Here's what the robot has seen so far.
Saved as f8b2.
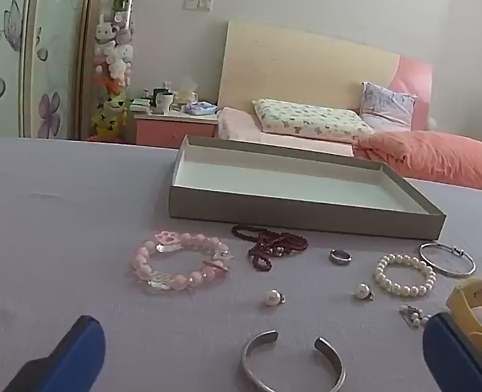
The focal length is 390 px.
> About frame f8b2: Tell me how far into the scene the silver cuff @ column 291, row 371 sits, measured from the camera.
About 22.8cm.
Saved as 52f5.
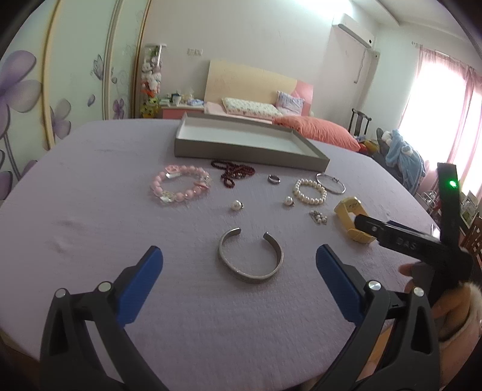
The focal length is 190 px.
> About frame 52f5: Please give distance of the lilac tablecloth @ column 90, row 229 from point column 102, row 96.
Estimated: 147.3cm.
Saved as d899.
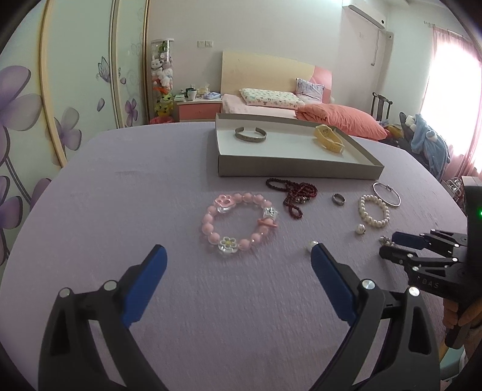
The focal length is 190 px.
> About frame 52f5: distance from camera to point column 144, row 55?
141.0cm or so.
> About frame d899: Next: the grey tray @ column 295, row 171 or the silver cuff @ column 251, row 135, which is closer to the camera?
Should be the grey tray.
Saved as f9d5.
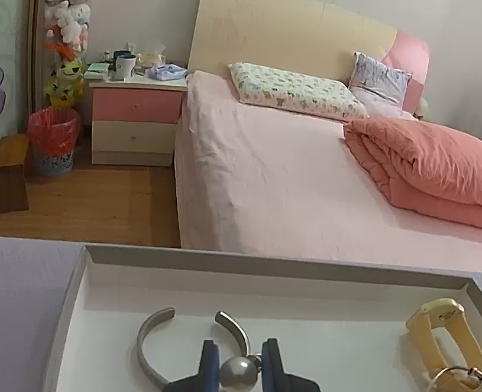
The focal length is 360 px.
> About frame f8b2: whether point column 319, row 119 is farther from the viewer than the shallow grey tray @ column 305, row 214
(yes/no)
yes
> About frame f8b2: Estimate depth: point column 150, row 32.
Close to 219.2cm.
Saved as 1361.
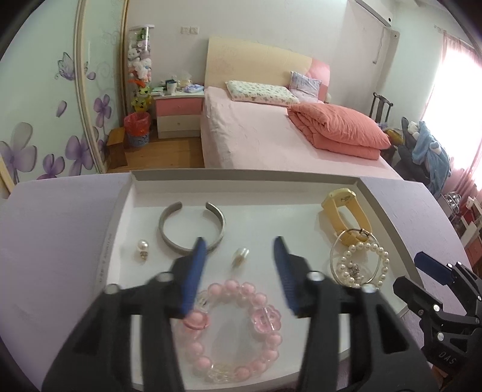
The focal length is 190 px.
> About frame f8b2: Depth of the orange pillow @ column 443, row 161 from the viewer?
Depth: 136.9cm.
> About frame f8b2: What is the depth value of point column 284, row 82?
Maybe 235.7cm.
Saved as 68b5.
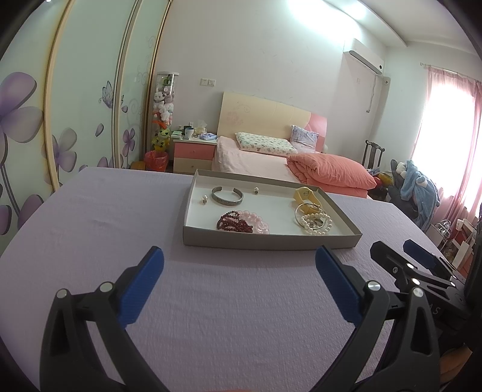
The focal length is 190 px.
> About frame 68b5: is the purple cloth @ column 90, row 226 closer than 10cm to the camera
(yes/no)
no
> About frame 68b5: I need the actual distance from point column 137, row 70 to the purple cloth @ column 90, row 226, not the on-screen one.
My estimate is 174.6cm.
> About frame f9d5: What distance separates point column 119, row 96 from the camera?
I'd estimate 164.0cm.
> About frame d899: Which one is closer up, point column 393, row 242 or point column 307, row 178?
That's point column 393, row 242.
